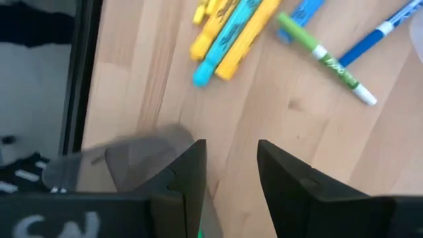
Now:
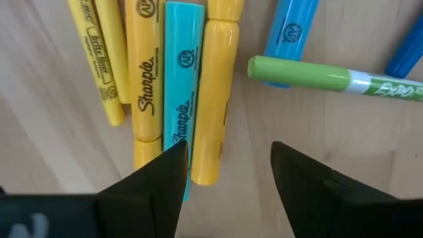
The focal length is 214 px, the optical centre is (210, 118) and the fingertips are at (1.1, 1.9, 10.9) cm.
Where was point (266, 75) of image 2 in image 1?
[283, 23]
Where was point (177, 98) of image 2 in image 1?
[236, 19]
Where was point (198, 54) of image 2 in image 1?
[257, 4]
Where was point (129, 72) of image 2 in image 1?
out of view
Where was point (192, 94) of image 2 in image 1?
[244, 20]
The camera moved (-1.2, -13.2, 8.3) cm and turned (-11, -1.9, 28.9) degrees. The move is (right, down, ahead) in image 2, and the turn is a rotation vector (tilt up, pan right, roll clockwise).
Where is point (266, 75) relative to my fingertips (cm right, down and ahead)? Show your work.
In image 1: (283, 23)
Lens distortion: small
With the camera's turn undone = (283, 23) rotated by (11, 1.9, -28.9) degrees = (227, -61)
Parallax in y = -61 - 75 = -136 px
Pixels from centre = -61 - 118 = -179 px
Depth = (focal length · move down - pixels from centre · move ahead) / parallax = (214 · (-13.2) - (-179) · 8.3) / (-136) = (-2824.8 - (-1485.7)) / (-136) = -1339.1 / (-136) = 9.8 cm
Right of the camera = (x - centre x) · depth / focal length = (266 - 210) · 9.8 / 214 = 2.6 cm
Down from the camera = (y - centre y) · depth / focal length = (75 - 118) · 9.8 / 214 = -2.0 cm
Offset = (right, down, depth) - fingertips = (2.6, -2.0, 9.8) - (1.1, 1.9, 10.9) = (1.5, -3.9, -1.1) cm
Between the fingers? no
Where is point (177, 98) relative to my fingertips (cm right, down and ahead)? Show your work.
In image 1: (236, 19)
Lens distortion: small
With the camera's turn undone = (236, 19) rotated by (11, 1.9, -28.9) degrees = (178, -37)
Parallax in y = -37 - 98 = -135 px
Pixels from centre = -37 - 118 = -155 px
Depth = (focal length · move down - pixels from centre · move ahead) / parallax = (214 · (-13.2) - (-155) · 8.3) / (-135) = (-2824.8 - (-1286.5)) / (-135) = -1538.3 / (-135) = 11.4 cm
Right of the camera = (x - centre x) · depth / focal length = (177 - 210) · 11.4 / 214 = -1.8 cm
Down from the camera = (y - centre y) · depth / focal length = (98 - 118) · 11.4 / 214 = -1.1 cm
Offset = (right, down, depth) - fingertips = (-1.8, -1.1, 11.4) - (1.1, 1.9, 10.9) = (-2.9, -3.0, 0.5) cm
Between the fingers? no
